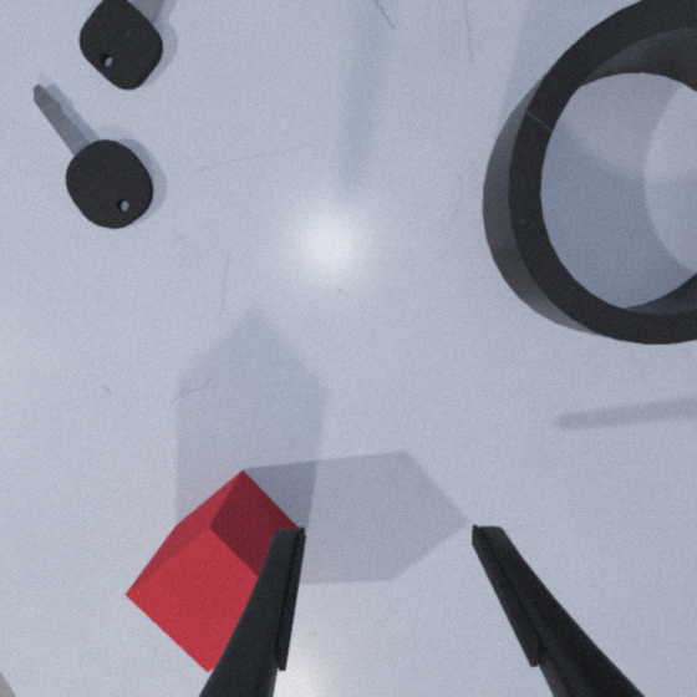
> How would you describe where the key at <123, 40> is, relative to the fingers, on all three gripper axes?
a. 8cm left / 14cm up / 5cm forward b. 8cm right / 14cm down / 5cm forward c. 8cm right / 14cm up / 5cm forward d. 8cm left / 14cm down / 5cm forward
a. 8cm left / 14cm up / 5cm forward
> The roll of tape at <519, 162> and the key at <100, 172>, which one is more close to the robot fingers?
a. the key b. the roll of tape
b. the roll of tape
> How much does the wrist need to advance for the fingertips to be even with the spot at <360, 418>?
a. 5cm b. 2cm c. 11cm
a. 5cm
> Tell me the sideways offset of the cube relative to the end effector.
a. 5cm right b. 5cm left
b. 5cm left
